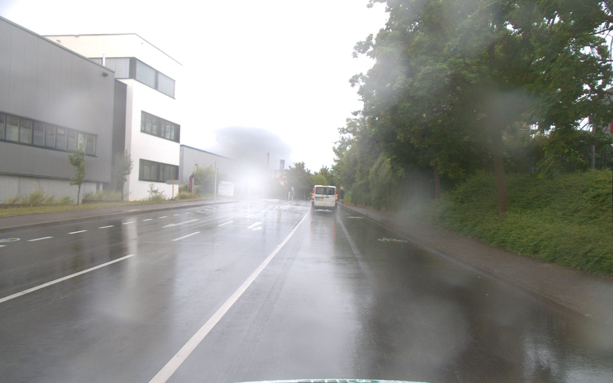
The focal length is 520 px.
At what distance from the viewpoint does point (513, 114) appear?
16.0m

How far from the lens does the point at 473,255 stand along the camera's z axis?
42.0 feet

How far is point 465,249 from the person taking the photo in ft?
46.2

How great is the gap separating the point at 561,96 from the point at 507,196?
941 cm

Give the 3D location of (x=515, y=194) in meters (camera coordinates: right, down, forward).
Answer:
(7.52, 0.22, 19.03)

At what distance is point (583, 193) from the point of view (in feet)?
48.6

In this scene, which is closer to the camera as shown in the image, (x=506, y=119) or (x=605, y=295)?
(x=605, y=295)

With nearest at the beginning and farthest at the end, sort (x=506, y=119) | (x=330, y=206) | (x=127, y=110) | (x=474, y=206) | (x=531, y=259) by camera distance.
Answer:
1. (x=531, y=259)
2. (x=506, y=119)
3. (x=474, y=206)
4. (x=330, y=206)
5. (x=127, y=110)

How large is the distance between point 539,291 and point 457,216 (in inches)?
503

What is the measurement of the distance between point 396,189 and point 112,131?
19823mm

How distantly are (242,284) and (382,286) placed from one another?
2347 millimetres

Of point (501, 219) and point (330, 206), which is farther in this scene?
point (330, 206)

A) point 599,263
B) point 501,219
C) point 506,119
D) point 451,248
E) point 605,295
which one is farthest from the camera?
point 506,119

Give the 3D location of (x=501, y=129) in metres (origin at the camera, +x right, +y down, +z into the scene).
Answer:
(7.51, -2.24, 20.42)

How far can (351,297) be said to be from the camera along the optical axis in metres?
7.67

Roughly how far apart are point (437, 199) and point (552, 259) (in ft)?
43.5

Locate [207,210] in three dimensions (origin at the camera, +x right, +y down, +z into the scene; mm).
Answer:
(-6410, 1284, 31771)

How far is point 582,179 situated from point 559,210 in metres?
1.49

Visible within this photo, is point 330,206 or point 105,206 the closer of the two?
point 105,206

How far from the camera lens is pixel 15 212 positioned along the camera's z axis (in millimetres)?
20835

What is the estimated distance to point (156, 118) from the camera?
4423 centimetres

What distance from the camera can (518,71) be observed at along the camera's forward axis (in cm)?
1724

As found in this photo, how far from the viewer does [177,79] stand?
4807cm
